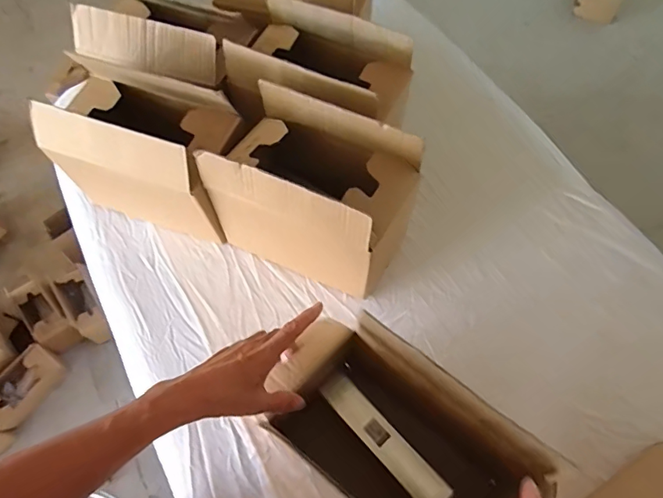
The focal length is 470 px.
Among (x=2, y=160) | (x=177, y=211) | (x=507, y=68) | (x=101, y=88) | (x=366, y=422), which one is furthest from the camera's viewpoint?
(x=507, y=68)

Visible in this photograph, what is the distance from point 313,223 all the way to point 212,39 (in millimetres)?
299

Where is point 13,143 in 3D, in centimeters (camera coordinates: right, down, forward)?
(-110.8, -36.8, 162.2)

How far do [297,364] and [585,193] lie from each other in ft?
1.92

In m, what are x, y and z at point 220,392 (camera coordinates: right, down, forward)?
(-0.095, 0.124, 0.401)

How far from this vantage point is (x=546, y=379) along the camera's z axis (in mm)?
707

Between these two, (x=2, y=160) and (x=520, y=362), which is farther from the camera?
(x=2, y=160)

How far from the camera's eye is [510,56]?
6.354ft

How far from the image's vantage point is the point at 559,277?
0.74 metres

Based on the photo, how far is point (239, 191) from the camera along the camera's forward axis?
1.845ft

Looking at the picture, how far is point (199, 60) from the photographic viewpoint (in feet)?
2.15

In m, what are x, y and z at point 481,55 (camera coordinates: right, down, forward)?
(0.640, -0.823, 1.981)

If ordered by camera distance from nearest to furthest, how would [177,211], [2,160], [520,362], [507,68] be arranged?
[520,362], [177,211], [2,160], [507,68]

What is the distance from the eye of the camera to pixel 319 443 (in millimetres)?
606

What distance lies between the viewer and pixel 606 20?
1977 mm

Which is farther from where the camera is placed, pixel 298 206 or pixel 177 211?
pixel 177 211

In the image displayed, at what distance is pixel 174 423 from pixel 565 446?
0.55 m

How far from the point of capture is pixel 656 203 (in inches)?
55.99

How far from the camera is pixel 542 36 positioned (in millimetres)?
1954

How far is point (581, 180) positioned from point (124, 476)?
1220mm

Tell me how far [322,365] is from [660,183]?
59.54 inches

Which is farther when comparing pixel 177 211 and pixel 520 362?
pixel 177 211

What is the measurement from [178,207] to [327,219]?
662 mm
